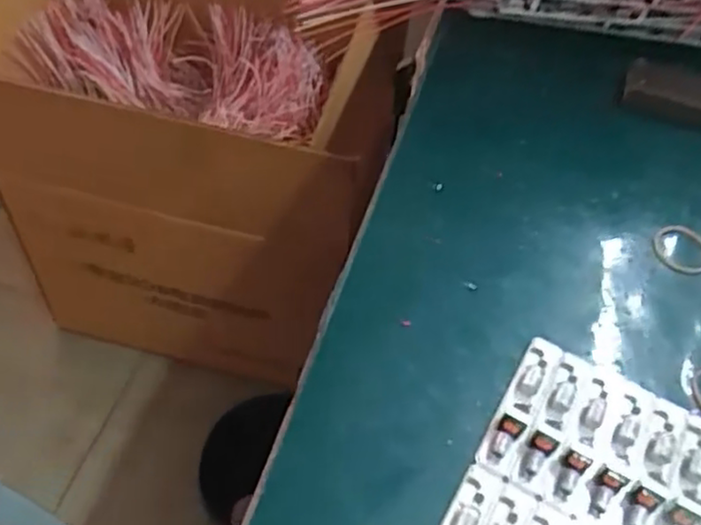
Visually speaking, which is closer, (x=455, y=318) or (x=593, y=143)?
(x=455, y=318)

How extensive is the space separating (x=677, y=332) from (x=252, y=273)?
0.611m

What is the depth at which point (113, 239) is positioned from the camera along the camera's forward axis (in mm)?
932

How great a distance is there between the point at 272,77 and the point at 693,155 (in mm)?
622

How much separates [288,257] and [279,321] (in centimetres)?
13.4

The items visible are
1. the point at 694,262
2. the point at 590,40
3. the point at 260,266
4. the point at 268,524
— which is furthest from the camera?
the point at 260,266

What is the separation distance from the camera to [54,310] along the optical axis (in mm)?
1124

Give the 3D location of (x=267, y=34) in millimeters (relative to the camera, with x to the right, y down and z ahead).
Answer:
(-111, -303, 940)

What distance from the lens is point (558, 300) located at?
0.359 m

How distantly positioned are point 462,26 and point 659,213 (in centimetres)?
19.1

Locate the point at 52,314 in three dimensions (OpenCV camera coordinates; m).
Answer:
(-0.490, 0.085, 1.127)

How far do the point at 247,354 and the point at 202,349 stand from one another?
0.259 ft

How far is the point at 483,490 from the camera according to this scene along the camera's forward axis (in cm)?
28.7

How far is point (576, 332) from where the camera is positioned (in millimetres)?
343

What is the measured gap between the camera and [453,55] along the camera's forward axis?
47.8 centimetres

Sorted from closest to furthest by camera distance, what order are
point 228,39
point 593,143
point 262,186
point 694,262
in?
point 694,262 → point 593,143 → point 262,186 → point 228,39

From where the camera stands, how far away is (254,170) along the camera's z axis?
727 millimetres

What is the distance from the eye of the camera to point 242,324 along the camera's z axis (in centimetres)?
98.3

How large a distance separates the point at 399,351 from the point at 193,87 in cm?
82.7

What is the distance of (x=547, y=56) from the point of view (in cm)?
47.8

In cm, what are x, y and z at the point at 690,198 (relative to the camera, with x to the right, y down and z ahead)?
(19.5, -3.6, 40.9)

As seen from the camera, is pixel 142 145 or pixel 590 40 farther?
pixel 142 145
